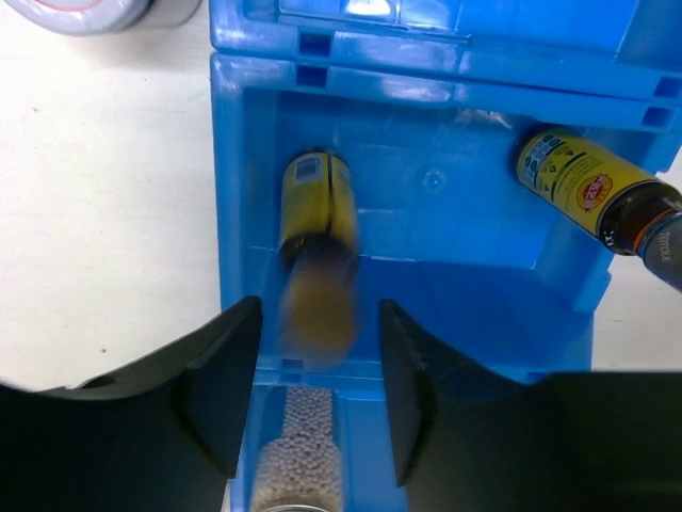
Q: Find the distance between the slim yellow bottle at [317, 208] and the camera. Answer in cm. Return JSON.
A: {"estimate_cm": 20.6}
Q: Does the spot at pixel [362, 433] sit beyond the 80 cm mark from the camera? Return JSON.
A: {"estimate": false}
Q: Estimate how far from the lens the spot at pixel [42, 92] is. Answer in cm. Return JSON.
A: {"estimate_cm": 25.4}
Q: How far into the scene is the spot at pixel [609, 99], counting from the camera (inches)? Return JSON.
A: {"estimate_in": 6.2}
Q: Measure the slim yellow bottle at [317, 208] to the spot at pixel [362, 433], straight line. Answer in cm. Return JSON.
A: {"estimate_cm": 22.7}
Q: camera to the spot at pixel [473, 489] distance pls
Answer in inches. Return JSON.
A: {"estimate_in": 2.2}
